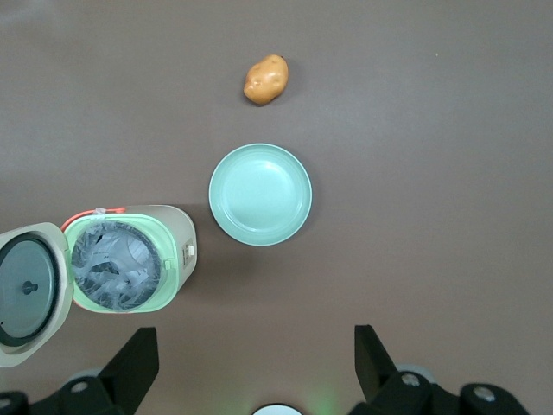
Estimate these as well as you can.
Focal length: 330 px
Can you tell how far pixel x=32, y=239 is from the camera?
~17.7 inches.

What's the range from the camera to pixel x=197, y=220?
~26.6 inches.

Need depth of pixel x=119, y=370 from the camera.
~4.2 inches.

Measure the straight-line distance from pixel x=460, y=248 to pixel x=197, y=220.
~21.0 inches.

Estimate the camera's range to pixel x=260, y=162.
~25.6 inches.

